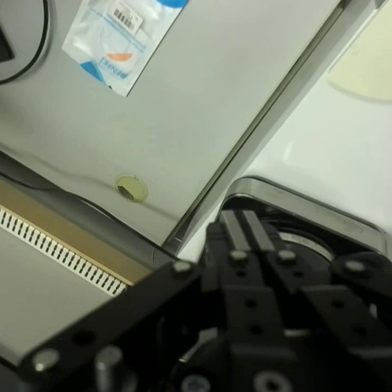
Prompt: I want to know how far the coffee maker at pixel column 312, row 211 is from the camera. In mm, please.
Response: ~495mm

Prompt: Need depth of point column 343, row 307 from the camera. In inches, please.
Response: ~3.9in

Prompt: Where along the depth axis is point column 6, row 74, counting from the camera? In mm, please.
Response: ~788mm

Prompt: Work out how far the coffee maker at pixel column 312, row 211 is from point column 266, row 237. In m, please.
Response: ~0.363m

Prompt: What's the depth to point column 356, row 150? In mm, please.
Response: ~451mm

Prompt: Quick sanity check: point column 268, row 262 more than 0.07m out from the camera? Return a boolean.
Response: true

